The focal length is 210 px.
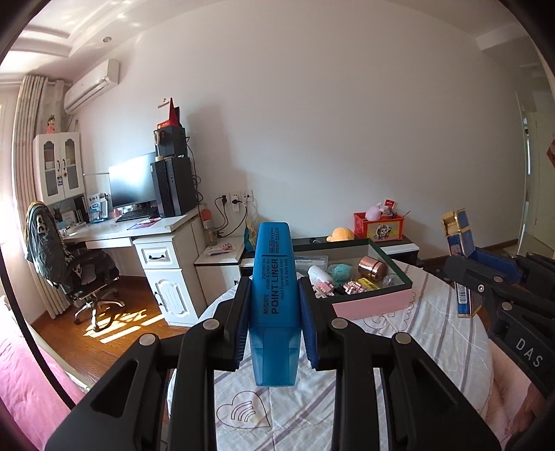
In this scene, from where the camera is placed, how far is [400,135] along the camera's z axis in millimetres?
1315

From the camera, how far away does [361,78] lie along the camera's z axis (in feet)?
3.982

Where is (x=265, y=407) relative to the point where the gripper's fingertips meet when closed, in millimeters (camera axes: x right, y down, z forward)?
(-8, 190, 68)

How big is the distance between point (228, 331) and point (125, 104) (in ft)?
7.070

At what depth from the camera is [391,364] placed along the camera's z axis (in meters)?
0.059

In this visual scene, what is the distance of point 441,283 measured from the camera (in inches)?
14.33

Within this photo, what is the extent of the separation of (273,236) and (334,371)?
24.0 cm

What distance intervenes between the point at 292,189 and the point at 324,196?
241 millimetres

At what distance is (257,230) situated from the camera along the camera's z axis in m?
1.564

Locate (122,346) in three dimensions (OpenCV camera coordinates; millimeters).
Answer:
(-1037, 818, 1036)

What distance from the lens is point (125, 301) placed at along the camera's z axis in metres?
1.551

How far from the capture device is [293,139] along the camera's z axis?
1.394 metres

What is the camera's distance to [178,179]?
1.220 metres

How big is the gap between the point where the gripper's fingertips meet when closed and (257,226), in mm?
1455

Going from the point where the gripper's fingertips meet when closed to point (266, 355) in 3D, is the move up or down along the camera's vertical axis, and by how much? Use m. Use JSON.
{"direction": "down", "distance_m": 0.027}

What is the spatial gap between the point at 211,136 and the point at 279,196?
0.674 meters

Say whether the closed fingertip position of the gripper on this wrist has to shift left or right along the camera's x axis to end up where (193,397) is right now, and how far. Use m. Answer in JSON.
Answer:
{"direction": "left", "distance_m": 0.022}

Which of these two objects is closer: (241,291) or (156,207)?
(241,291)

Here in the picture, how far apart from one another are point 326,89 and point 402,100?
2.074ft

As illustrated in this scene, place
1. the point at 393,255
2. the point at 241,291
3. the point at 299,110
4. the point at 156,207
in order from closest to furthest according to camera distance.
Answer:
the point at 241,291 < the point at 393,255 < the point at 299,110 < the point at 156,207

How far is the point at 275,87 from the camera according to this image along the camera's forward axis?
4.230 ft

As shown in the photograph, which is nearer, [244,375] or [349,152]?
[244,375]

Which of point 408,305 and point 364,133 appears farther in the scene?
point 364,133

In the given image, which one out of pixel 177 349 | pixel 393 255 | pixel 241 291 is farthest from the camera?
pixel 393 255

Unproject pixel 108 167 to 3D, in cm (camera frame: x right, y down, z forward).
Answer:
(-155.1, -57.2, 152.1)

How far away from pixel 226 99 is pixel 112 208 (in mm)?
1425

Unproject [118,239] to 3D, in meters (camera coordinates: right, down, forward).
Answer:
(-0.963, 0.073, 1.087)
